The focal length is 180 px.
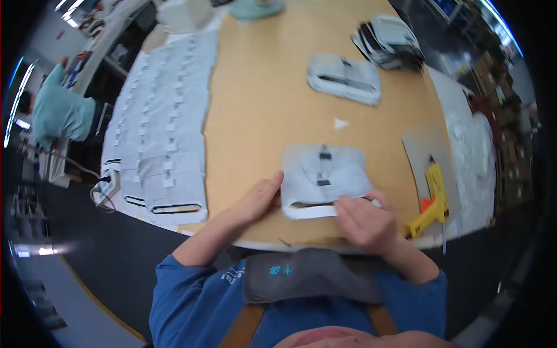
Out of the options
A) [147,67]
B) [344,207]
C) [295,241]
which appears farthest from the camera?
[147,67]

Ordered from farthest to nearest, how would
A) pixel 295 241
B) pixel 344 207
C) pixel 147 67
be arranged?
1. pixel 147 67
2. pixel 295 241
3. pixel 344 207

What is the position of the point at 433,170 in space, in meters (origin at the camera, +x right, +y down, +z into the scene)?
(0.416, 0.002, 0.319)

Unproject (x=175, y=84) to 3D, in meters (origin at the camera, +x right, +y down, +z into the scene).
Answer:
(-0.291, -0.260, 0.439)

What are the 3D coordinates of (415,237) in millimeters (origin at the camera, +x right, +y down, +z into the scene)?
(361, 170, 320)

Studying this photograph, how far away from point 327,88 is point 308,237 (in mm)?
361

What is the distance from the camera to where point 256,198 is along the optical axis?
29.6 cm

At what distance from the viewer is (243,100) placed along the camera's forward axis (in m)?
0.42

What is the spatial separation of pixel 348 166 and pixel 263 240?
0.25 metres

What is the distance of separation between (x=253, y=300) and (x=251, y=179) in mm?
247

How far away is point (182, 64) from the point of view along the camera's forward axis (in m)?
0.45

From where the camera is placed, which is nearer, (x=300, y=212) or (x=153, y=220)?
(x=300, y=212)

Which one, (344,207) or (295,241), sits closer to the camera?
(344,207)

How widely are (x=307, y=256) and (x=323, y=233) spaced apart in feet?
0.32

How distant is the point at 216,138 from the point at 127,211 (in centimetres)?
37.8

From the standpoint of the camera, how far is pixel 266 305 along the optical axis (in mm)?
186

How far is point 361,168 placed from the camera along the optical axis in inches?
14.23

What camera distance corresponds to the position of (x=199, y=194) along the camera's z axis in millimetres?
384

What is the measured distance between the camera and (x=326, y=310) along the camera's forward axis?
17.7cm

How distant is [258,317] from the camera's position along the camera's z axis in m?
0.17

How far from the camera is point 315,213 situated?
0.28 metres

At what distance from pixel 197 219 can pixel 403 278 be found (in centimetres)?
45.0

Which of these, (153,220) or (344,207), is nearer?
(344,207)
